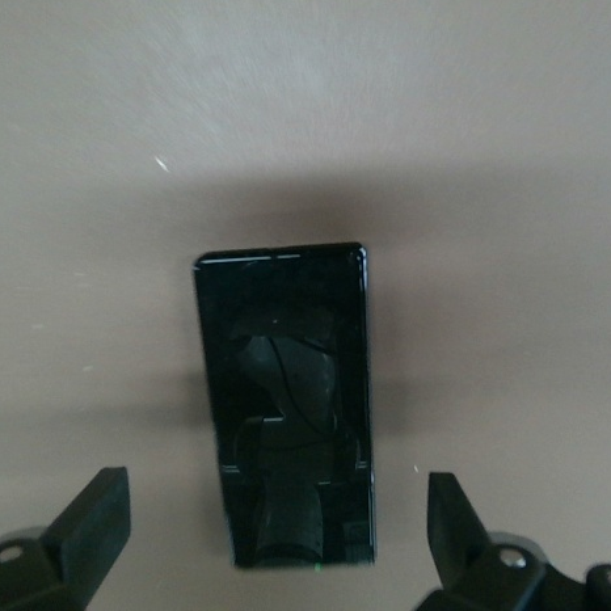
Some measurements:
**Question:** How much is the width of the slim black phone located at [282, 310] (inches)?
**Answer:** roughly 2.7 in

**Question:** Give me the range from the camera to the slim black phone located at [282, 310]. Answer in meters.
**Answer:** 0.210 m, roughly.

